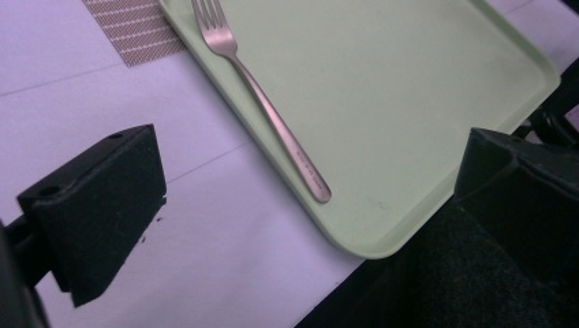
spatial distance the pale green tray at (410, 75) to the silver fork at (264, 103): 15.4 cm
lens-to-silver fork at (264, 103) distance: 21.5 cm
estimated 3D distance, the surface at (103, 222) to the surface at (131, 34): 19.8 cm
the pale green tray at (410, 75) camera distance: 28.1 cm
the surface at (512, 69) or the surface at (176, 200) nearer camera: The surface at (176, 200)
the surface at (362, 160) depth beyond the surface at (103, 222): 15.6 cm
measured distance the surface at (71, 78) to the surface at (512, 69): 43.0 cm
